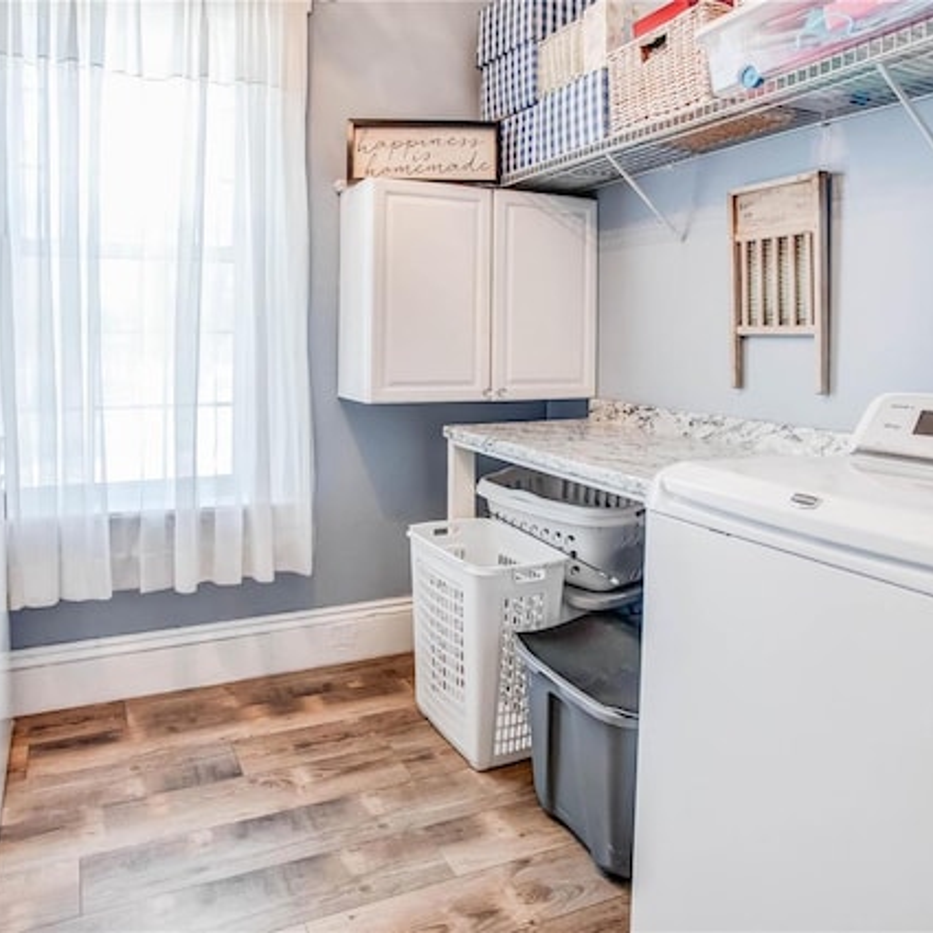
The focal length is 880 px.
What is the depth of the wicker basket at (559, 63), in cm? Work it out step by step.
Opposite edges: (579, 19), (539, 97)
Actual size ≈ 26.0 cm
Size in the image = √((579 − 539)² + (97 − 19)²) = 88 px
Depth = focal length × actual size / size in the image = 880 × 26.0 / 88 = 260.0 cm
